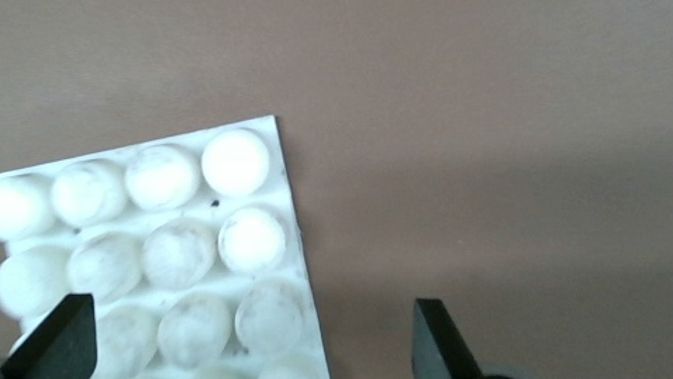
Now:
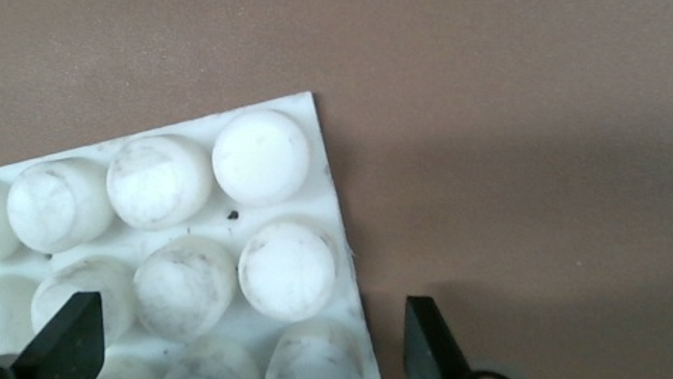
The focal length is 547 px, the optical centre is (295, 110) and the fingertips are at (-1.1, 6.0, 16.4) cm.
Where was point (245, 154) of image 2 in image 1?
[225, 159]
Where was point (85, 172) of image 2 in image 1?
[110, 169]
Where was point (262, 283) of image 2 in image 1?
[234, 250]
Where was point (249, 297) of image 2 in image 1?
[225, 259]
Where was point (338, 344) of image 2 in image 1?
[287, 294]
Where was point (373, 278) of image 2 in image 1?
[316, 249]
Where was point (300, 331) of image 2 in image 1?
[260, 285]
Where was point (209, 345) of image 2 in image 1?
[195, 295]
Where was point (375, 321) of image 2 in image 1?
[316, 281]
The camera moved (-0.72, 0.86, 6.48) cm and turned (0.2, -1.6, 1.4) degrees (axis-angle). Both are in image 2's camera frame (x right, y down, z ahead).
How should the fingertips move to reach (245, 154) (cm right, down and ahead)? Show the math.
Same point in image 1: (225, 159)
Lens distortion: small
Without the rotation = (225, 159) rotated by (-0.2, 1.6, -1.4) degrees = (242, 162)
Shift in y = 162 - 154 = 8 px, too small to triangulate
Depth: about 15.0 cm
Right of the camera = (x - centre x) * depth / focal length = (245 - 295) * 15.0 / 547 = -1.4 cm
Down from the camera = (y - centre y) * depth / focal length = (154 - 110) * 15.0 / 547 = 1.2 cm
Offset = (right, down, depth) - fingertips = (-1.4, 1.2, 15.0) - (-1.1, 6.0, 16.4) = (-0.3, -4.8, -1.4) cm
Is that point where the fingertips would close? no
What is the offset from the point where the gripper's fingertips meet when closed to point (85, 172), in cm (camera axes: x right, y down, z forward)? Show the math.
Same point in image 1: (110, 169)
Lens distortion: small
Without the rotation = (110, 169) rotated by (-0.2, 1.6, -1.4) degrees = (128, 175)
Shift in x = 128 - 85 = 43 px
Pixels from centre = 128 - 295 = -167 px
Depth = (focal length * move right - pixels from centre * move ahead) / shift = (547 * (-0.72) - (-167) * 6.48) / 43 = (-393.84 - (-1082.16)) / 43 = 688.32 / 43 = 16.0 cm
Right of the camera = (x - centre x) * depth / focal length = (85 - 295) * 16.0 / 547 = -6.1 cm
Down from the camera = (y - centre y) * depth / focal length = (172 - 110) * 16.0 / 547 = 1.8 cm
Offset = (right, down, depth) - fingertips = (-6.1, 1.8, 16.0) - (-1.1, 6.0, 16.4) = (-5.0, -4.2, -0.4) cm
Is that point where the fingertips would close? no
